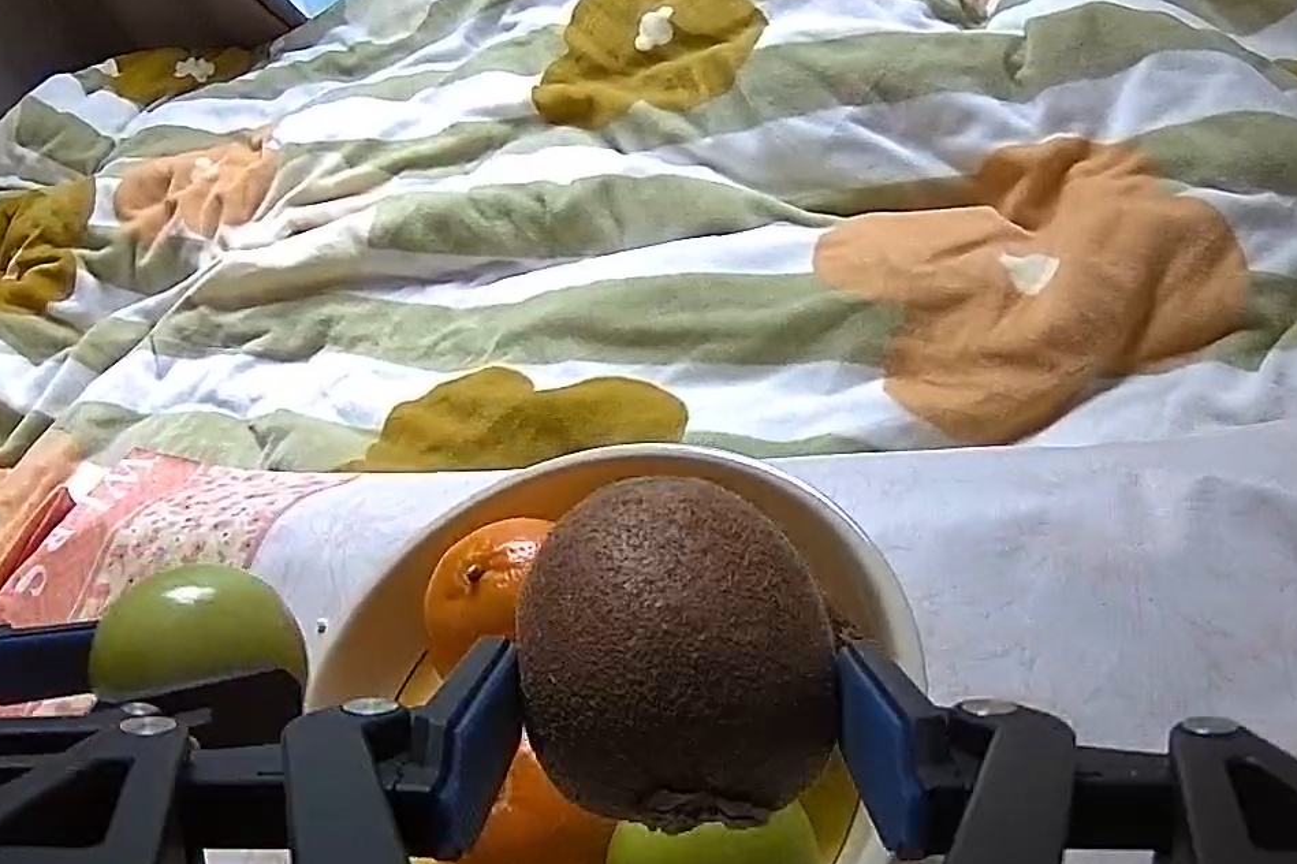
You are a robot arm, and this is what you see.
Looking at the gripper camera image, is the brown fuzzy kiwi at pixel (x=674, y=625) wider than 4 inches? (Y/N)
N
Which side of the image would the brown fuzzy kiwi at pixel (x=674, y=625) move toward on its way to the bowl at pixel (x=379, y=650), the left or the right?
left
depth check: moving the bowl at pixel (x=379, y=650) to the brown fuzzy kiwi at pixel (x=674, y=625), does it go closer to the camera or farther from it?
closer
